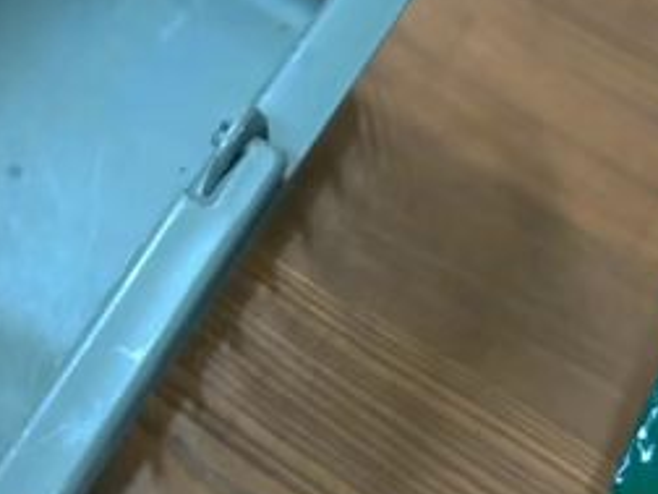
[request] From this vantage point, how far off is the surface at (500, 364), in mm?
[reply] I'd say 468 mm.
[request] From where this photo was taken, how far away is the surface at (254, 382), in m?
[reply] The surface at (254, 382) sits about 0.443 m away.
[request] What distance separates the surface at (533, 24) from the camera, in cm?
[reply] The surface at (533, 24) sits about 56.4 cm away.
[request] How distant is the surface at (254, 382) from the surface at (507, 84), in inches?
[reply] My estimate is 9.9 in.
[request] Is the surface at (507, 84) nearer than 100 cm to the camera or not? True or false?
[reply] true
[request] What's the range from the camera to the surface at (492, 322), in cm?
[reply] I'd say 47.7 cm.
